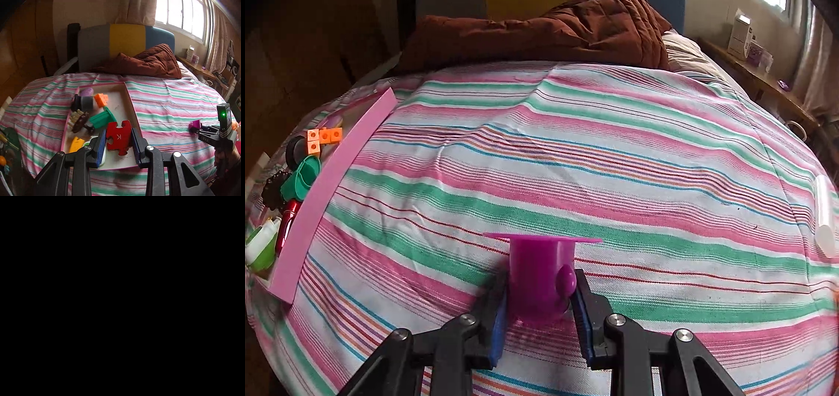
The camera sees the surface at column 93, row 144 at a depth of 82 millimeters.
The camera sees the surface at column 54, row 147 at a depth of 192 millimeters.
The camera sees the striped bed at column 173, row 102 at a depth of 335 millimeters.
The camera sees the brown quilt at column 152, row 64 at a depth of 438 millimeters.
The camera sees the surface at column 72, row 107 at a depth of 263 millimeters.
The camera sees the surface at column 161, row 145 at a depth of 207 millimeters.
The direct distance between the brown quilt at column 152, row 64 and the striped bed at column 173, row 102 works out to 233 millimeters.
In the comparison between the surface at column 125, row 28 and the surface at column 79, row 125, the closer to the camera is the surface at column 79, row 125.
